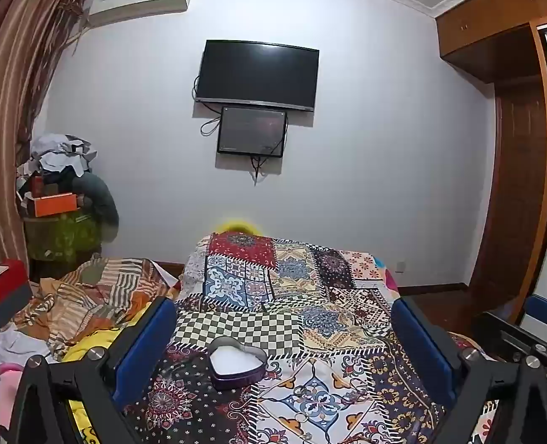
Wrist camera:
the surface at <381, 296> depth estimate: 83 centimeters.
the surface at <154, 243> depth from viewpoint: 163 centimeters.
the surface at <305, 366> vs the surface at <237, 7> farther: The surface at <237, 7>.
